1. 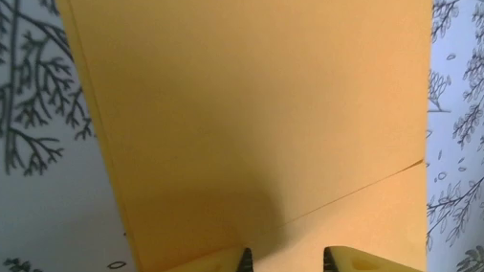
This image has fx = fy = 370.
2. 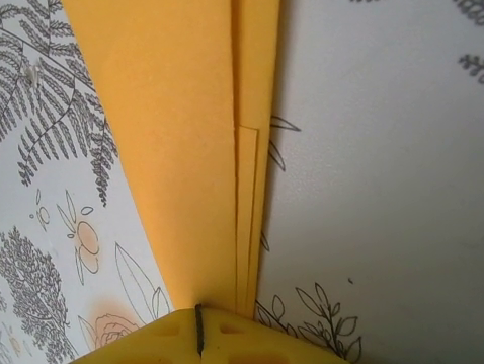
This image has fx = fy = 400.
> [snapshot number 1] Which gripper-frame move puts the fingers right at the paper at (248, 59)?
0.9 cm left, 4.9 cm up, 1.0 cm forward.
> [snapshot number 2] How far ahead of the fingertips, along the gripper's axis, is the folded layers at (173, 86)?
0.5 cm.
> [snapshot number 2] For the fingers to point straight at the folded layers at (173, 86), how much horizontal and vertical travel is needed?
0.5 cm left, 5.6 cm up.
